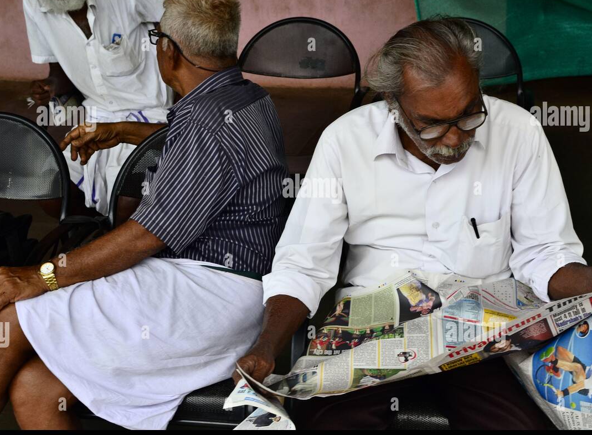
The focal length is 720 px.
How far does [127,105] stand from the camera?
3394mm

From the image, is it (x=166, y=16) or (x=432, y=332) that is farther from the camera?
(x=166, y=16)

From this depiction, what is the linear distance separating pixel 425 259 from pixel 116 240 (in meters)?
0.83

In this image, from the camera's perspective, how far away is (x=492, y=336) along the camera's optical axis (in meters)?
1.53

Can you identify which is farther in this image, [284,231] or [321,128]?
[321,128]

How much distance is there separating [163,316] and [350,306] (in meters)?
0.49

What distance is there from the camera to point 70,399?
184cm

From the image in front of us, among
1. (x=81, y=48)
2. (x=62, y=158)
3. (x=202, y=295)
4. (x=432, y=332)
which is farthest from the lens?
(x=81, y=48)

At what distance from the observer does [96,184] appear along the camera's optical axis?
3.00m

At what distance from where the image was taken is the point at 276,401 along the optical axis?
4.96 feet

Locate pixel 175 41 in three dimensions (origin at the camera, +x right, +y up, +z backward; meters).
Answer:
(-0.35, 0.52, -2.11)

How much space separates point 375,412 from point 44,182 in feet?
4.45

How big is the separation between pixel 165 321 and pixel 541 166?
1.06m

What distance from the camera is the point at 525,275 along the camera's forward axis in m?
1.88

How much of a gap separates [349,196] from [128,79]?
1.83 metres

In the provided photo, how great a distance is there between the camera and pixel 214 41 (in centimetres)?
210

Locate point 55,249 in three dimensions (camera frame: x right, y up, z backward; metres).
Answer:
(-0.79, -0.11, -2.37)

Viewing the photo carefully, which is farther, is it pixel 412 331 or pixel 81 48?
pixel 81 48

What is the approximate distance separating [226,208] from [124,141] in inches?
27.2

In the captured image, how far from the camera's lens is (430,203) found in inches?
75.0

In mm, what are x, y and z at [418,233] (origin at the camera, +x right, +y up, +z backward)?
(334, -43, -1944)

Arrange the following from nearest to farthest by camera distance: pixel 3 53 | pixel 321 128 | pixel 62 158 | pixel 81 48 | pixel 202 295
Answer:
pixel 202 295 → pixel 62 158 → pixel 81 48 → pixel 321 128 → pixel 3 53

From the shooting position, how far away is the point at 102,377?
1.79 m
